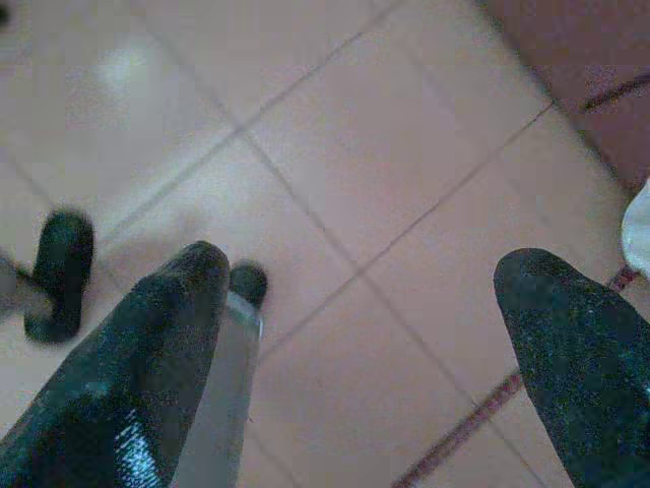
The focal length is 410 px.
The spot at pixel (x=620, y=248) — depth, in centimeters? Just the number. 67.8
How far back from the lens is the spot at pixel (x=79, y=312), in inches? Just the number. 24.2
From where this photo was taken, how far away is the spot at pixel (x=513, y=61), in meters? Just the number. 0.666
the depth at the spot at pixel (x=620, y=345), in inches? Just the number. 2.4
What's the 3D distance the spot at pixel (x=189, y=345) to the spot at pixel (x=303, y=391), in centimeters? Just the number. 61.6
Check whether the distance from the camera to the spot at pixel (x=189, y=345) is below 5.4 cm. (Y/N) N.
